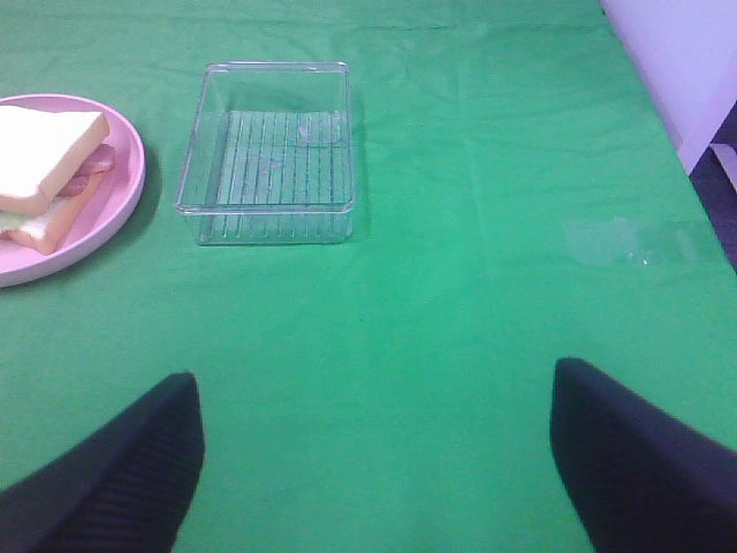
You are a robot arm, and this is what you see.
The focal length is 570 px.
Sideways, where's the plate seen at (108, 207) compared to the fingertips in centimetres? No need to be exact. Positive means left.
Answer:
20
